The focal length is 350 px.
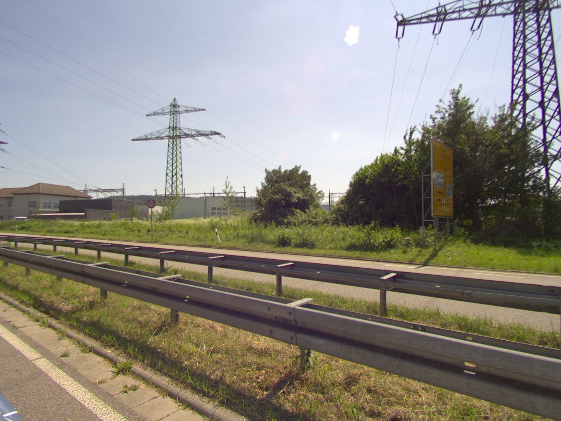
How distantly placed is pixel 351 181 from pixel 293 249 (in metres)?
11.1

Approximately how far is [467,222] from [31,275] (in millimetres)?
24496

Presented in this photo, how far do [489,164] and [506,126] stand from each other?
292 centimetres

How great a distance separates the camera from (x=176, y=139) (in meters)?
63.8

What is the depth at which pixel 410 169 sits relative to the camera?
80.0 feet

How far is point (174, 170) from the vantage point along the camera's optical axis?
63149 mm

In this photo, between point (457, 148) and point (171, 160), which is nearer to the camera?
point (457, 148)

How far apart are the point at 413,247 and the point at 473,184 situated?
9110 mm

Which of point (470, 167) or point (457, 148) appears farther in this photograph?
point (470, 167)

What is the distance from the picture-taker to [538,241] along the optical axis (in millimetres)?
18350

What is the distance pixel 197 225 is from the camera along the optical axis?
3237 cm

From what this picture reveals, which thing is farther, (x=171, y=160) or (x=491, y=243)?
(x=171, y=160)

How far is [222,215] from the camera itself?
39.8 m

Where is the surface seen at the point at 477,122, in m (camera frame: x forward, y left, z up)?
(21.40, -11.56, 5.02)

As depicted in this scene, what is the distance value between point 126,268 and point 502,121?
2243cm

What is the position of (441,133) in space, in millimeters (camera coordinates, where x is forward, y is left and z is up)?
(23939, -10660, 4981)

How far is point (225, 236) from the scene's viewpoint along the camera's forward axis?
25.4m

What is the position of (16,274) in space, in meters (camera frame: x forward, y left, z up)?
(8.09, 6.38, -1.51)

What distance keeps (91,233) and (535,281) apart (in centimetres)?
3959

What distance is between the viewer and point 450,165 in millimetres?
17953

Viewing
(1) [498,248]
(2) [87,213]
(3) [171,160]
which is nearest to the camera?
(1) [498,248]

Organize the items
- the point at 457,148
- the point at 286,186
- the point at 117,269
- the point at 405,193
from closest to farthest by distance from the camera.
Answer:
the point at 117,269 → the point at 457,148 → the point at 405,193 → the point at 286,186

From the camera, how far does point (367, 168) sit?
27.1 m
